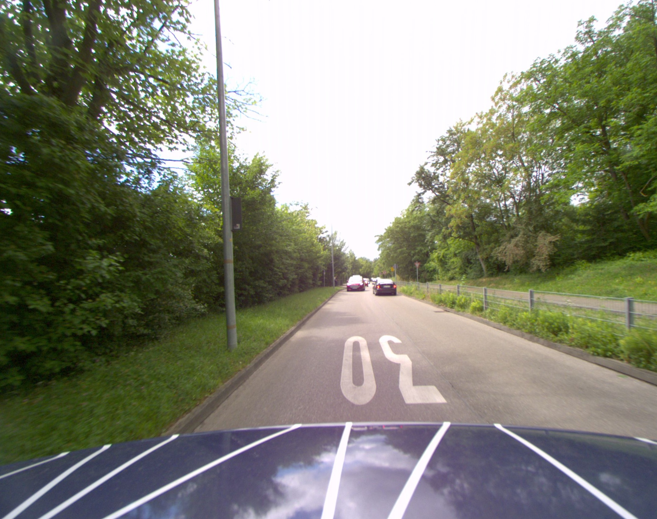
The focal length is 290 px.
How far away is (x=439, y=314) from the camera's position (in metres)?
11.8

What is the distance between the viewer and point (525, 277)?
20.9 m

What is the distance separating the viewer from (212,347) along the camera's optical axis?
610 centimetres

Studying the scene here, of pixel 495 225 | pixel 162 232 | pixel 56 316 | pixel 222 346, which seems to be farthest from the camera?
pixel 495 225

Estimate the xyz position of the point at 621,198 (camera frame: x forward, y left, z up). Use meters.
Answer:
(16.09, -17.37, 3.61)

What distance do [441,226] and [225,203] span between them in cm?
2534

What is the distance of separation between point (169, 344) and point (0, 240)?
3.91 meters

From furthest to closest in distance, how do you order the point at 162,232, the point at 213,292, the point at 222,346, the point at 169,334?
the point at 213,292 → the point at 169,334 → the point at 222,346 → the point at 162,232

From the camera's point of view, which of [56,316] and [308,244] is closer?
[56,316]

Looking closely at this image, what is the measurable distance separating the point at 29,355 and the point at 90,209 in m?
1.87

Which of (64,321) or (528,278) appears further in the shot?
(528,278)

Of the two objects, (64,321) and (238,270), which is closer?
(64,321)

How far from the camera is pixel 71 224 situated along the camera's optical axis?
4.04 meters

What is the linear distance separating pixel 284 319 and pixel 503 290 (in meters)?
17.2

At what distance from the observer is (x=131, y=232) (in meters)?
4.86

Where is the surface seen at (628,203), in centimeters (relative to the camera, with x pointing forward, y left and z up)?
(1695, -1878, 349)

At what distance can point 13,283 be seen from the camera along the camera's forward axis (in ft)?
10.7

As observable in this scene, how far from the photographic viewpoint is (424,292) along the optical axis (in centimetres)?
1742

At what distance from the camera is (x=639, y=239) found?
1677cm

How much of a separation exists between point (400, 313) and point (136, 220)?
1042cm

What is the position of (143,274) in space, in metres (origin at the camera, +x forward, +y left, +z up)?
(5.83, 3.52, -0.31)

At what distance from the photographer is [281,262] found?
15.1 meters

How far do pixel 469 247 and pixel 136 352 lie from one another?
3161 centimetres
